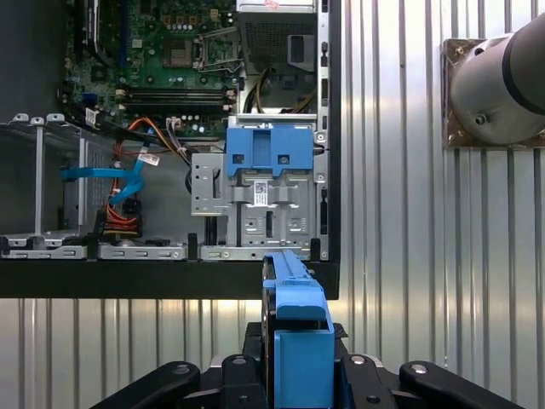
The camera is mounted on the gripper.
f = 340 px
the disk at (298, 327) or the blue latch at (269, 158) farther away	the blue latch
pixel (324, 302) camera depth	11.9 centimeters
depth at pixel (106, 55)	42.8 centimeters
